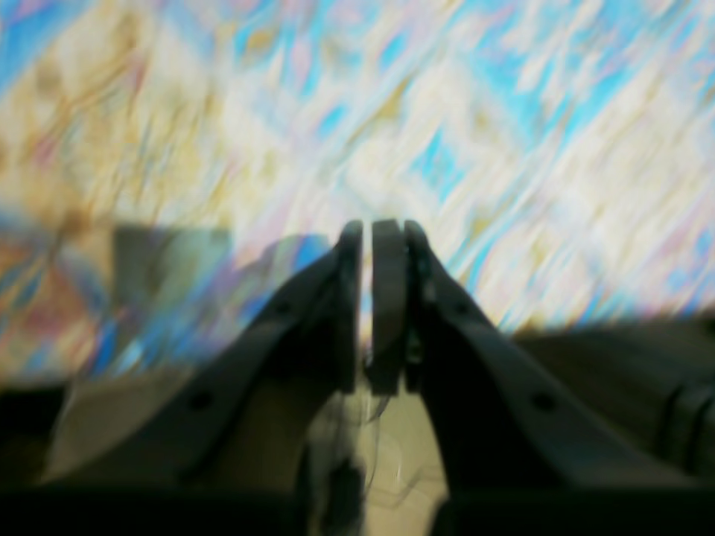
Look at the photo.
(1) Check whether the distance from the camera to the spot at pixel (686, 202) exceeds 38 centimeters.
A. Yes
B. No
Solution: B.
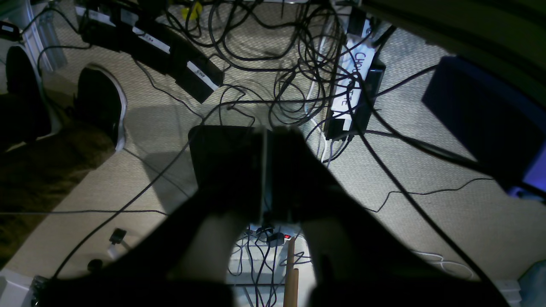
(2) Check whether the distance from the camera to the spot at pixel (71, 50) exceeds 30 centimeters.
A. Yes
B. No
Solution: A.
